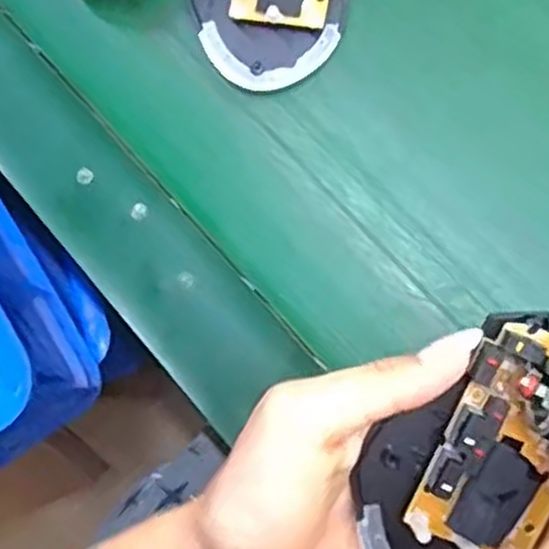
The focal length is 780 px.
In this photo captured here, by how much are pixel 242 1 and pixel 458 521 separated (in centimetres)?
23.6

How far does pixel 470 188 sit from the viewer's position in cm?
33.2

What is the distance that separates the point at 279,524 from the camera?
9.80 inches

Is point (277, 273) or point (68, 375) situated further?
point (68, 375)

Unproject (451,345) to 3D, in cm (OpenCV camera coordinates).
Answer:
(5.8, 2.3, 25.8)

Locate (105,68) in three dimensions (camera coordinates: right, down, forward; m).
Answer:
(-0.082, -0.099, 0.367)

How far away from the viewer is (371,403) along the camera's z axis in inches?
10.00

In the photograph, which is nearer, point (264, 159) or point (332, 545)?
point (332, 545)

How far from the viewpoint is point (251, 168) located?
345 mm

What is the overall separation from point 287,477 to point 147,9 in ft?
0.760

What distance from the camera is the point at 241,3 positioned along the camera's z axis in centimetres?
35.1

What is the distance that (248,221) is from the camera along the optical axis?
343 mm

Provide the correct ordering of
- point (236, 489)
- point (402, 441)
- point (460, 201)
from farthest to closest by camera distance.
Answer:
point (460, 201)
point (402, 441)
point (236, 489)

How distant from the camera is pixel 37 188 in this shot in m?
0.356

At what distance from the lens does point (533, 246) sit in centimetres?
32.0

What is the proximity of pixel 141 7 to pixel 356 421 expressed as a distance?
226 mm

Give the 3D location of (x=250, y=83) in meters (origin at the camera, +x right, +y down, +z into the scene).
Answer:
(-0.011, -0.087, 0.350)

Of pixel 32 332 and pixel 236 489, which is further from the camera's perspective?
pixel 32 332

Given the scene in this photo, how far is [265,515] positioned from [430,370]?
6.9 cm

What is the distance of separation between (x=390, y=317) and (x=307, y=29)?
0.134 m

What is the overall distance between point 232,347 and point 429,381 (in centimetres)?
10.6

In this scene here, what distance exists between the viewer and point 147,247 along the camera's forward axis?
0.346 m

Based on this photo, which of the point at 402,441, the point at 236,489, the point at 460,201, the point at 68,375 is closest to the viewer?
the point at 236,489
